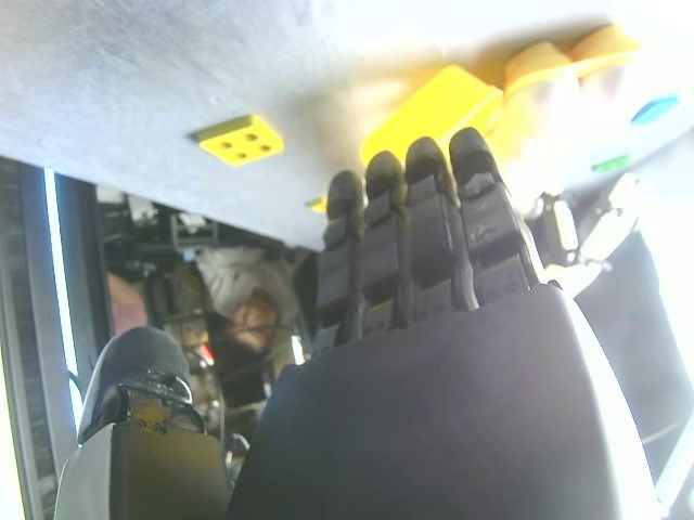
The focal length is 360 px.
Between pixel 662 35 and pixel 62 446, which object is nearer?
pixel 662 35

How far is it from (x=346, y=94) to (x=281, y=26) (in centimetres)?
6.3

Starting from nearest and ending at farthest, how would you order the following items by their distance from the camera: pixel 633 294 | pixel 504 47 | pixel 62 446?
pixel 504 47 < pixel 62 446 < pixel 633 294

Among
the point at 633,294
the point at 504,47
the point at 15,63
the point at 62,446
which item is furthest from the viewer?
the point at 633,294

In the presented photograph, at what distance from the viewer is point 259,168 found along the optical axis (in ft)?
0.919

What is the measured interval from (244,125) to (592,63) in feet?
0.639

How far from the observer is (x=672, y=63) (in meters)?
0.250

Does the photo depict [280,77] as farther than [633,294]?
No

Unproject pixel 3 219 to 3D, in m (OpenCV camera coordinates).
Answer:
(-0.350, -0.055, 0.331)

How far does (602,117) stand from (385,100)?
12.8cm

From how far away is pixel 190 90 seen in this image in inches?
7.01

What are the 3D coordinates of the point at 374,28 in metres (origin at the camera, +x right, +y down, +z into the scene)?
(0.002, -0.115, 0.164)

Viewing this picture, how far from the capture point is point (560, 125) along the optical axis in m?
0.202

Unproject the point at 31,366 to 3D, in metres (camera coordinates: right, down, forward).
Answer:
(-0.319, 0.085, 0.328)

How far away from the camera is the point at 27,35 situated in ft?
0.418

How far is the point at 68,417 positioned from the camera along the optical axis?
0.349 metres

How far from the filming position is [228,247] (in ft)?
3.601

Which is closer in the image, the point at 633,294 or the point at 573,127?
the point at 573,127

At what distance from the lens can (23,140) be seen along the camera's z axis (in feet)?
0.600

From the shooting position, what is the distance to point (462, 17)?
16.9cm

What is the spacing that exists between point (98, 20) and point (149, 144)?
94mm

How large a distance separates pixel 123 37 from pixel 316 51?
0.080 m

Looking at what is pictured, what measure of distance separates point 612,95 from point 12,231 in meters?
0.504
